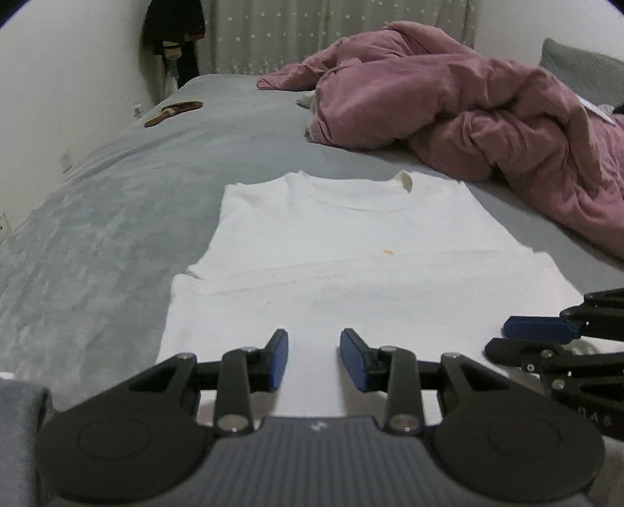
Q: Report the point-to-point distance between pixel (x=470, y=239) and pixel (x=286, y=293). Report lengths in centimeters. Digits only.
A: 19.5
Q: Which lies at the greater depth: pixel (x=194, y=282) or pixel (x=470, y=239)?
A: pixel (x=470, y=239)
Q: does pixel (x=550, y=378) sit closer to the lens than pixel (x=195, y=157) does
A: yes
